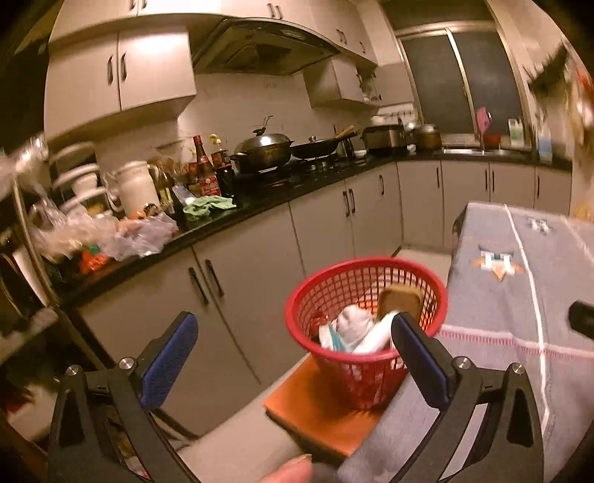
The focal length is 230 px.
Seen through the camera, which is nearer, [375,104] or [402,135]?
[402,135]

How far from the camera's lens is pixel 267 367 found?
0.872 m

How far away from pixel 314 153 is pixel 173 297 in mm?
1084

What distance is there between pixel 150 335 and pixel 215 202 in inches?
18.94

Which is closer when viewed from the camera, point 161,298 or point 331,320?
point 331,320

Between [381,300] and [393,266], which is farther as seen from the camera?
[393,266]

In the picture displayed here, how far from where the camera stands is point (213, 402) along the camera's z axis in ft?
2.276

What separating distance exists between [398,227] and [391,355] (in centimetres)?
165.3

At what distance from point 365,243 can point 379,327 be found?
41.95 inches

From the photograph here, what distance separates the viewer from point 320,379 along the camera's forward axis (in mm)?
352

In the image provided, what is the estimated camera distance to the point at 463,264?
276 mm

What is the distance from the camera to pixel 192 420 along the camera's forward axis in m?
0.626

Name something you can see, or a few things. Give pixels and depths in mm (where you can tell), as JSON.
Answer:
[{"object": "crumpled white wad", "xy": [353, 321], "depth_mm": 293}, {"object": "red basket", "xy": [366, 308]}, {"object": "orange stool", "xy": [319, 405], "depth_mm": 305}]

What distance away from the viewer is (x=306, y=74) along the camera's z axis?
4.677 ft

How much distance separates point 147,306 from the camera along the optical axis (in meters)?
0.515

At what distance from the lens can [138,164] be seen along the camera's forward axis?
644mm

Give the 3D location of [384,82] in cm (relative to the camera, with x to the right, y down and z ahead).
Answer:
(85.2, -157.6, 164.6)

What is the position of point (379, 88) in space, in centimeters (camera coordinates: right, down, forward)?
(82.1, -153.1, 170.9)
